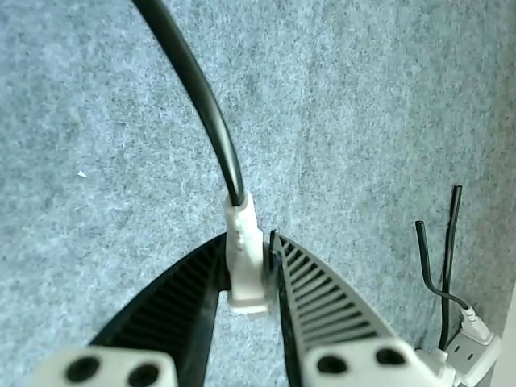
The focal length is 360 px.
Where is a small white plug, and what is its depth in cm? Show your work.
Location: (244, 238)
Edges: (225, 255), (263, 252)
Size in pixels = sqrt((263 - 225)^2 + (255 - 252)^2) = 38 px
Actual size: about 1.2 cm
Distance = focal length * actual size / size in pixels = 360 * 1.2 / 38 = 11.4 cm
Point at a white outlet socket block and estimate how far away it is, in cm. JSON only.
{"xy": [472, 358], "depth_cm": 30.4}
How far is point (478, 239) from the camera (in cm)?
30.8
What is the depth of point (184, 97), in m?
0.15
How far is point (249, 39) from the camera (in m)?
0.17
